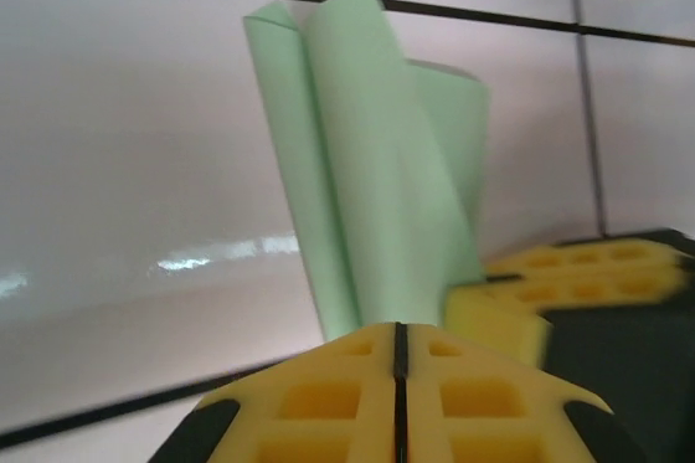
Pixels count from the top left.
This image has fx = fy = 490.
<question>Report fingertip-to-mint-green paper sheet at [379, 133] range. Give it in inches. Leave out the unit.</question>
<answer>2.4</answer>
